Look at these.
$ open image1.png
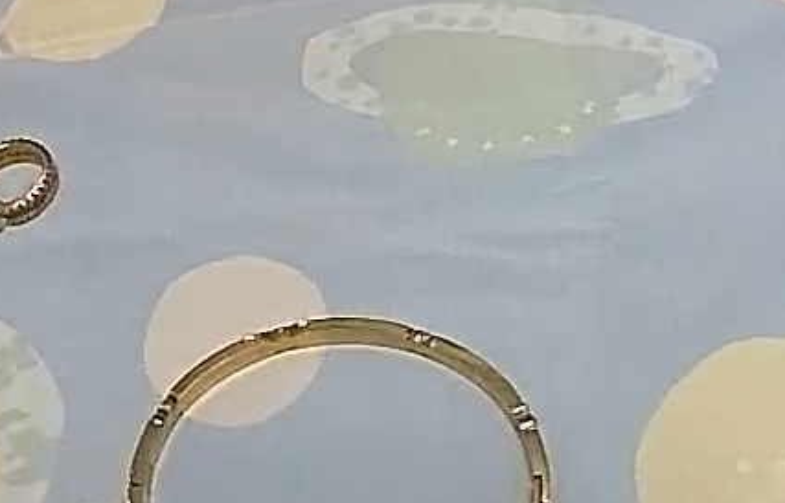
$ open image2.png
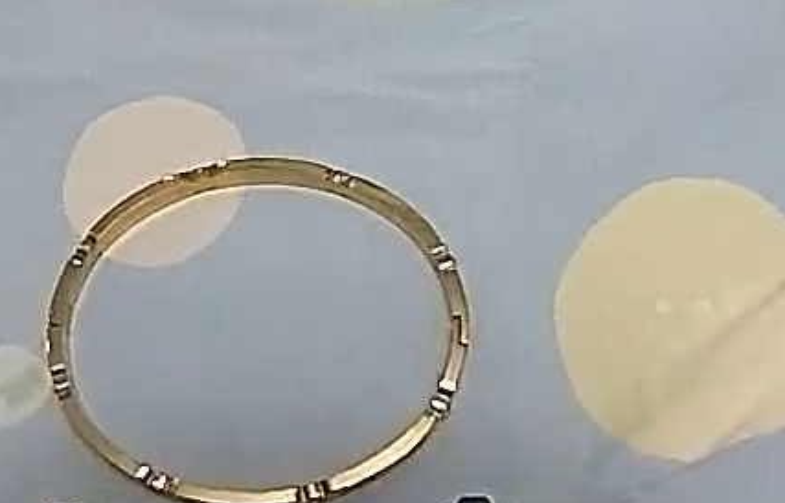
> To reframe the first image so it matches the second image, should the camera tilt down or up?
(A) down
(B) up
A
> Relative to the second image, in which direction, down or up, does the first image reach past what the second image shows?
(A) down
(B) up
B
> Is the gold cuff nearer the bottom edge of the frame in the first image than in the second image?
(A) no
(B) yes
B
